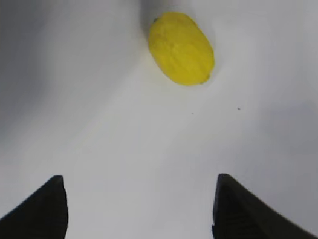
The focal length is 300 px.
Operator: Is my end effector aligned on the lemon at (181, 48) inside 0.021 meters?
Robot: No.
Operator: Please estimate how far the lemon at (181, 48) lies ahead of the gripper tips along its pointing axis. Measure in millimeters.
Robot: 144 millimeters or so.
